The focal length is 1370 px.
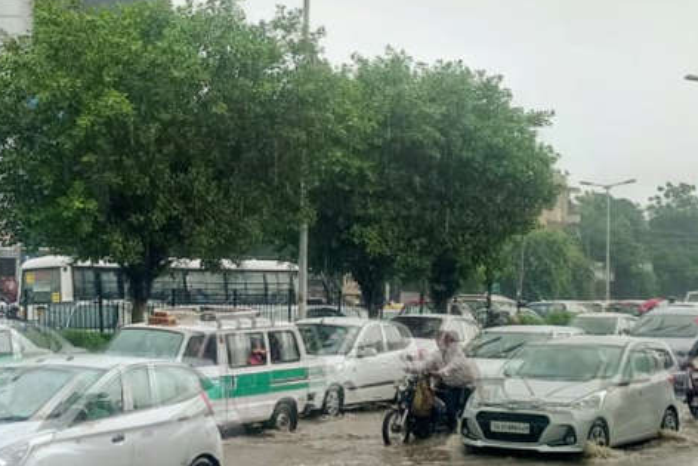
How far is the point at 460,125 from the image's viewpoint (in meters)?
36.8

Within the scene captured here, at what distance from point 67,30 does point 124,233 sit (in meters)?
3.73

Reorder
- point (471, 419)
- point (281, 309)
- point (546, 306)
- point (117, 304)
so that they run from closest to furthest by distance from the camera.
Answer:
1. point (471, 419)
2. point (117, 304)
3. point (281, 309)
4. point (546, 306)

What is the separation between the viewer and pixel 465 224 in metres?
37.4

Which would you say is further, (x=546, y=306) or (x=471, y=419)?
(x=546, y=306)

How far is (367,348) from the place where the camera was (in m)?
24.7

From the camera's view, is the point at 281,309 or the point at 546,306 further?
the point at 546,306

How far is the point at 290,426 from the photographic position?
68.7 ft

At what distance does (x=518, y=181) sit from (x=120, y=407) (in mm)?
26060

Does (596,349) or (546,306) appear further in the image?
(546,306)

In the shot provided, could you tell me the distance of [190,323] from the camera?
20.4 metres

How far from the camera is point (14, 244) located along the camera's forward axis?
27055 millimetres

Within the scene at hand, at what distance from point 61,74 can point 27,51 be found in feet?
3.80

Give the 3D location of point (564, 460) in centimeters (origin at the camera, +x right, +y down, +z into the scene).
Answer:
(273, 289, 1721)

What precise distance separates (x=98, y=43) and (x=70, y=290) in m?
24.2

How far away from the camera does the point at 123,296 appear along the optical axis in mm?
37558

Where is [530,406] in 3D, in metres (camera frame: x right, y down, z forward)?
(2.29, 2.18, 17.18)

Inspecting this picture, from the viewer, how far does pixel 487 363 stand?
2361cm

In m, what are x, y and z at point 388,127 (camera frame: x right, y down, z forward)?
(1.03, -2.75, 36.13)

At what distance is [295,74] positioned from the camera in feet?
86.3

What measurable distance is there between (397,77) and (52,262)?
54.3 feet

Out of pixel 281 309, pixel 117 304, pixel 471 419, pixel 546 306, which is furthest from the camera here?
pixel 546 306

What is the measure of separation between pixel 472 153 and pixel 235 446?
1896 cm
